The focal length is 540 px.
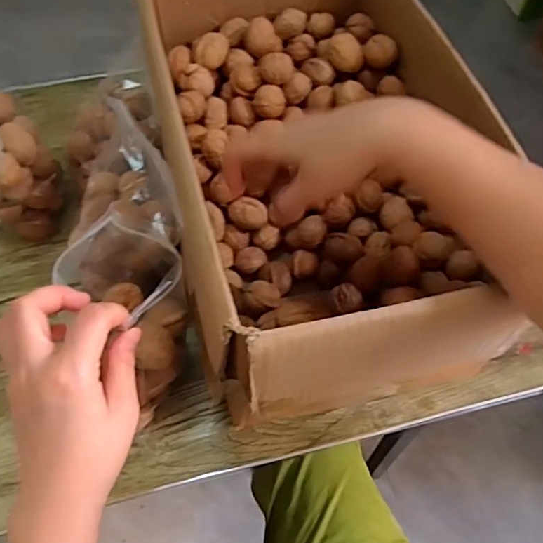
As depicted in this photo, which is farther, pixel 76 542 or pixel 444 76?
pixel 444 76

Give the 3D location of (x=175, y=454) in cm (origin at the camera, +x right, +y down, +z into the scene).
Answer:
(-8.5, 16.3, 47.1)

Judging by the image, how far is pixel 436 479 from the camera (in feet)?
3.696

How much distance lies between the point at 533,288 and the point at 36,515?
322 millimetres

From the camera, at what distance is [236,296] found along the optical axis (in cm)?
51.0

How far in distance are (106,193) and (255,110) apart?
0.568 feet

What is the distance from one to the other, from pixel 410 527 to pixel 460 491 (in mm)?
129

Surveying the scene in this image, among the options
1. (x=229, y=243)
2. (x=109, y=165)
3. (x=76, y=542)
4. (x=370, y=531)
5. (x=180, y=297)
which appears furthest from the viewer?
(x=370, y=531)

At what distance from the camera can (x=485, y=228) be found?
33.7 centimetres

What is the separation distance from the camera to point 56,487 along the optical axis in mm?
301

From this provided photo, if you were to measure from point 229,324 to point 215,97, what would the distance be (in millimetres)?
323

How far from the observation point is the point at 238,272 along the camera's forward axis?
54.8 centimetres

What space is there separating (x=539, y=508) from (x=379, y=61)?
0.949 metres

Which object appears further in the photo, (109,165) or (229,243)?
(229,243)

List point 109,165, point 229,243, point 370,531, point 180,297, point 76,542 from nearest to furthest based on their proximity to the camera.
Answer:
1. point 76,542
2. point 180,297
3. point 109,165
4. point 229,243
5. point 370,531

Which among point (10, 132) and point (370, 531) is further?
point (370, 531)

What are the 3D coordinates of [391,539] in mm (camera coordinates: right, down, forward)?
(140, 314, 613)

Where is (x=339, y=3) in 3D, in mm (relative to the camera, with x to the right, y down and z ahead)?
(74, -288, 614)

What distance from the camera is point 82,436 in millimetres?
305

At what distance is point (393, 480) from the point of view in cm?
113.4

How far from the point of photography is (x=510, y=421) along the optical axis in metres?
1.227

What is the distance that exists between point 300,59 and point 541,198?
1.171 ft

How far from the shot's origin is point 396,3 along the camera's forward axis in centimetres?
55.4
